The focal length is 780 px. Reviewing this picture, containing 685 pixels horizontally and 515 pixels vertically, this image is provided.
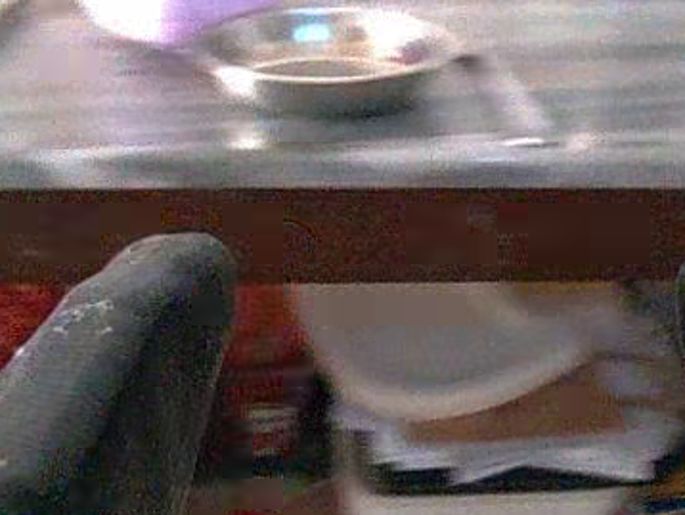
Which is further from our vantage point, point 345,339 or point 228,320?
point 345,339

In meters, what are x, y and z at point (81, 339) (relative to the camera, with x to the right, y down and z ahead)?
(-0.023, 0.007, 0.071)

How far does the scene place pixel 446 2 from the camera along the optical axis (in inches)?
25.37

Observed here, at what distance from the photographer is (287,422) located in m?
1.053

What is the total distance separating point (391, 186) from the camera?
370 mm

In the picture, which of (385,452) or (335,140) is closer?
(335,140)

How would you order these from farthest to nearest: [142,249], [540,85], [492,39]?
[492,39] > [540,85] > [142,249]

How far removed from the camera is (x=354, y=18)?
46.4 centimetres

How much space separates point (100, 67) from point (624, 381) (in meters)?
0.673

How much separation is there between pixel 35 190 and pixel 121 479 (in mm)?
331

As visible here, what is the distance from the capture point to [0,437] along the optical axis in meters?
0.062

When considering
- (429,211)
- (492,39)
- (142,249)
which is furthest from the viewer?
(492,39)

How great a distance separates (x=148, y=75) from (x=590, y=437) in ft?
1.995

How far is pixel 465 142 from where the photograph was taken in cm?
38.4

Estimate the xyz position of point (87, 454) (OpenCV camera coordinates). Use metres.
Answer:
(-0.020, 0.015, 0.063)

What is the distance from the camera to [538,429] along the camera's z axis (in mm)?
841

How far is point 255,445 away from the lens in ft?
3.552

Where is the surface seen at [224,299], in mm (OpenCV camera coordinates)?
(-15, 5, 99)

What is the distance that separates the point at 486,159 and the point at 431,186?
0.030 meters

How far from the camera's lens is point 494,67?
477 mm

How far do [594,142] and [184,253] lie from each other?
1.085ft

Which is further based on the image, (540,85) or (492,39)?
(492,39)

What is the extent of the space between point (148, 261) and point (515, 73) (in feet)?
1.379
